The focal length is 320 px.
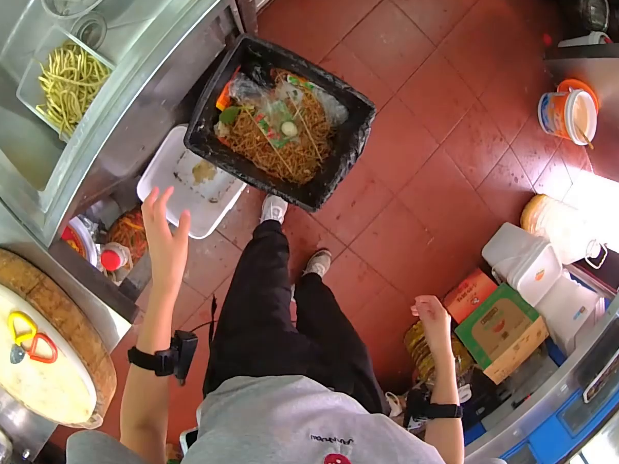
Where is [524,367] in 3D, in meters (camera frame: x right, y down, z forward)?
(1.321, 0.842, 1.472)

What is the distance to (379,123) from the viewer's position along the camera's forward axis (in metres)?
1.215

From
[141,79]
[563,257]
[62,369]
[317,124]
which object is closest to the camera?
[141,79]

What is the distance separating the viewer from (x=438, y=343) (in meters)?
0.486

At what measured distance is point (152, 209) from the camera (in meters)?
0.413

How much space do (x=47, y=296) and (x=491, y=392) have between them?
2.462 metres

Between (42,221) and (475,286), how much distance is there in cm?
175.3

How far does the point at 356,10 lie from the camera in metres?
1.030

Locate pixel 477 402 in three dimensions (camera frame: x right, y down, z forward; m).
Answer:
(1.361, 1.375, 2.005)

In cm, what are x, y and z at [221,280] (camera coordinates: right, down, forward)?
(-38.5, 21.8, 135.1)

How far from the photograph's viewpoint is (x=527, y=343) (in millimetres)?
1124

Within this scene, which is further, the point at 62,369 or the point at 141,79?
the point at 62,369

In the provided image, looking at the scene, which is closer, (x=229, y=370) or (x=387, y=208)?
(x=229, y=370)

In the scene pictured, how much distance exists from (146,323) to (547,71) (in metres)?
2.098

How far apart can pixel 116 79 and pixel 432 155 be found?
126.9 cm

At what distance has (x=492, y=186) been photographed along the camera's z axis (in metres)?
1.415

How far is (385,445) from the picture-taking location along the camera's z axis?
226 millimetres

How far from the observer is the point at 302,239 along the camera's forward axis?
1.414m

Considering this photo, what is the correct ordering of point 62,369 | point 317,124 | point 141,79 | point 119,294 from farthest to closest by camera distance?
point 317,124 > point 119,294 > point 62,369 > point 141,79

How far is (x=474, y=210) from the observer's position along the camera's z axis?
4.752 feet

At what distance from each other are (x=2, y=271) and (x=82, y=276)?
169 mm

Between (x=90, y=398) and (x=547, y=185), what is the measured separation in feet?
7.481

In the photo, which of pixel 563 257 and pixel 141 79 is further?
pixel 563 257
